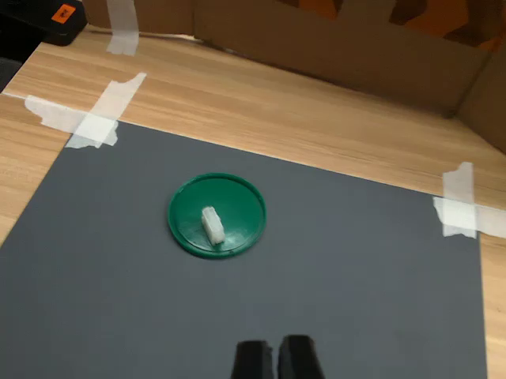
### what's the real distance the tiny white blocky plastic terminal @ [212, 223] to the flat round dark-green plastic lid @ [241, 193]
Roughly is fine.
6 cm

### Looking at the flat round dark-green plastic lid, how wide is it? Roughly is fine.
9 cm

### What's the z-distance of the tiny white blocky plastic terminal from the camera? Roughly is fine.
41 cm

